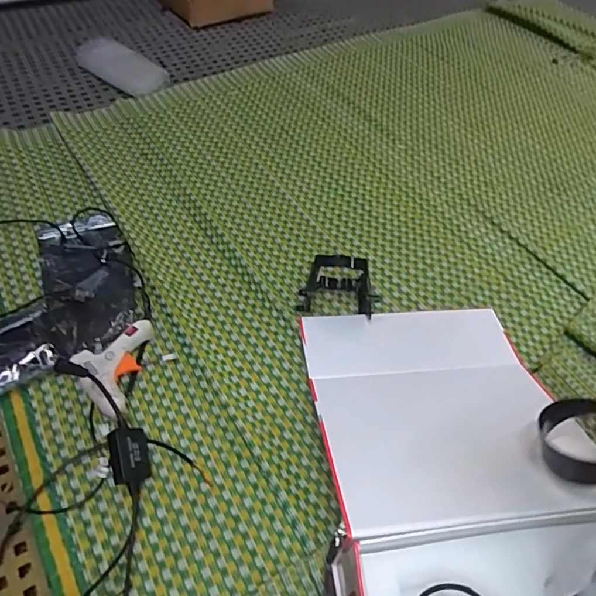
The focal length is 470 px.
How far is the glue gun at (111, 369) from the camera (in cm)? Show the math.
Opposite edges: (78, 378), (153, 338)
Actual span ≈ 10.7 cm
Span in the image = √((153 - 78)² + (378 - 338)²) = 85 px
Depth = focal length · actual span / span in the image = 470 · 10.7 / 85 = 59.2 cm
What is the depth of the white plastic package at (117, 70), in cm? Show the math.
Opposite edges: (82, 44), (159, 89)
Actual span ≈ 19.2 cm
Span in the image = √((159 - 82)² + (89 - 44)²) = 89 px
Depth = focal length · actual span / span in the image = 470 · 19.2 / 89 = 101.4 cm
